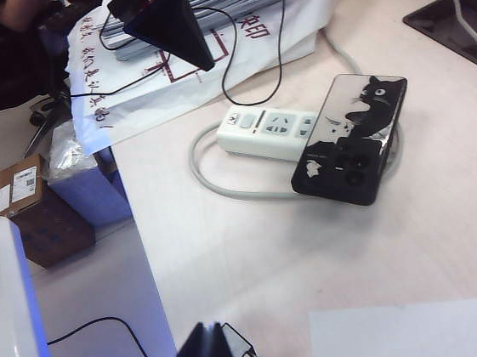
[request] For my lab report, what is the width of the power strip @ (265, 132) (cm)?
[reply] 6.1 centimetres, roughly.
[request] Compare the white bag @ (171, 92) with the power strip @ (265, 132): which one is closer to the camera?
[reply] That would be the power strip.
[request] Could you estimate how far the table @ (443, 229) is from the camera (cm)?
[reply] 35.7 centimetres from the camera.
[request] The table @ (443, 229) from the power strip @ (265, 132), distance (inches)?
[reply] About 8.1 inches, straight-line.
